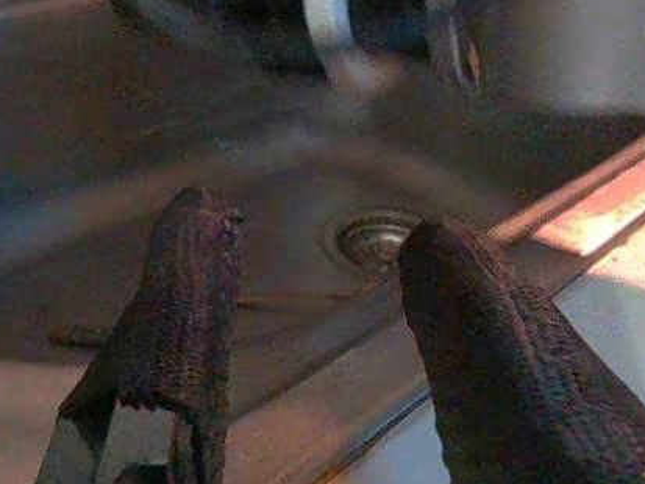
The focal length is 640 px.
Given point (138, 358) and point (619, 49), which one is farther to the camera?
point (619, 49)

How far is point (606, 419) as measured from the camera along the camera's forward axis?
0.214 feet

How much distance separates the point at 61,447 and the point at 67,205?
43.1 centimetres

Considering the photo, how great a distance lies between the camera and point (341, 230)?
0.54 m

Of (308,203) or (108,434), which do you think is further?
(308,203)

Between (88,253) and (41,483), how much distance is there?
1.366ft

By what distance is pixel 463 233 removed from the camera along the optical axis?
0.09m

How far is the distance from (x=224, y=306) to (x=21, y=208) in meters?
0.41

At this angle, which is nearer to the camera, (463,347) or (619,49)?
(463,347)

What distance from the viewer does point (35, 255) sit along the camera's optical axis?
0.43 metres

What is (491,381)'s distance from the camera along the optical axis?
73 mm

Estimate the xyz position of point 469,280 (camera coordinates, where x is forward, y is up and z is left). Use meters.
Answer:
(0.084, -0.005, -0.019)

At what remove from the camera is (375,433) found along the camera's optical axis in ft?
0.50

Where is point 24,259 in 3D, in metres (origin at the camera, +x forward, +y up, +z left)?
(0.430, -0.013, 0.211)

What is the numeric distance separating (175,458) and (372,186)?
52.1 centimetres

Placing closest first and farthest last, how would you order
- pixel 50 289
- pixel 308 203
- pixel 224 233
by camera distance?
pixel 224 233 → pixel 50 289 → pixel 308 203

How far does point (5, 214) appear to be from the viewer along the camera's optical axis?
423 mm

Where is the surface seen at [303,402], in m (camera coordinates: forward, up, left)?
(0.157, -0.039, 0.005)

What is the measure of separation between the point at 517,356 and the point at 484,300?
0.034 ft

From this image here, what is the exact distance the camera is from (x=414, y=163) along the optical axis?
22.60 inches

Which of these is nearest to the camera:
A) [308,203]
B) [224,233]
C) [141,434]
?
[141,434]

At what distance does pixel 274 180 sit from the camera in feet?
1.85

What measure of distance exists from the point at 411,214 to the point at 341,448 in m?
0.42
